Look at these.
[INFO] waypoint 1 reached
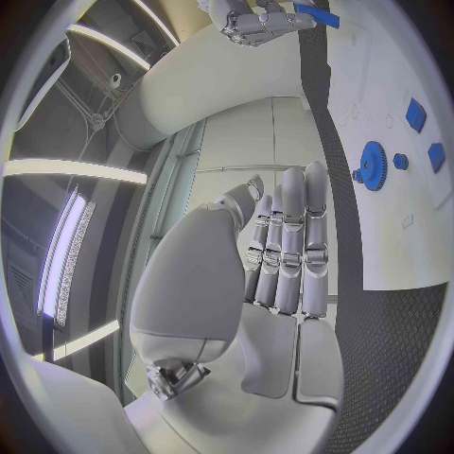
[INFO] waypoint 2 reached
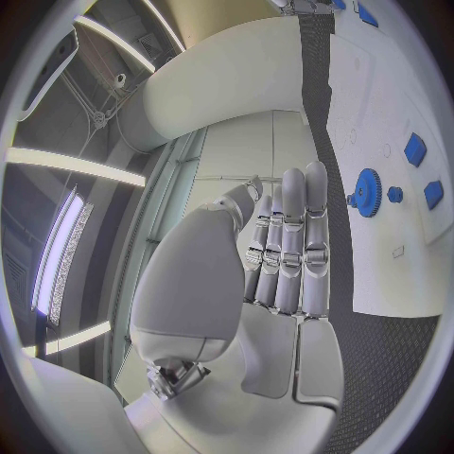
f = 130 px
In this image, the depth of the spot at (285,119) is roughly 125 centimeters.
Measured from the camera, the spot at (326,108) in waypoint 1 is 25 centimeters away.
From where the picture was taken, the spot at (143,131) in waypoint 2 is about 133 centimeters away.
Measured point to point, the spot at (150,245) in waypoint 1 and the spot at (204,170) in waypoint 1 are 101 centimeters apart.
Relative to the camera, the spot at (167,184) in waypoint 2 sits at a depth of 184 centimeters.
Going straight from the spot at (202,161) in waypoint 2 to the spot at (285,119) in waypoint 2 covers 109 centimeters.
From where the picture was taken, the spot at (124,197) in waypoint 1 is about 128 centimeters away.
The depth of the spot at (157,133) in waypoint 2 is 140 centimeters.
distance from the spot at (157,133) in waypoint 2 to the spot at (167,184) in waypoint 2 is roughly 66 centimeters
